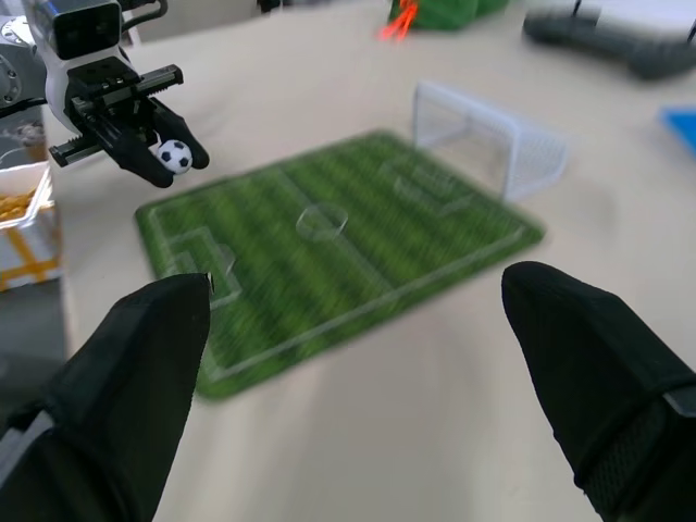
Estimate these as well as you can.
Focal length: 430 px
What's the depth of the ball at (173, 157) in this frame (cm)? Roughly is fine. 27 centimeters.
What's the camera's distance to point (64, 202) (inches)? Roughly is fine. 14 inches.
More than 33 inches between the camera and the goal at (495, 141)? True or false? False.
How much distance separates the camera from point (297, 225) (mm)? 302 millimeters.
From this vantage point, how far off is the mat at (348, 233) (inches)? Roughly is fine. 11 inches.
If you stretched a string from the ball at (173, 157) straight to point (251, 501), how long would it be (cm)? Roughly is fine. 21 centimeters.
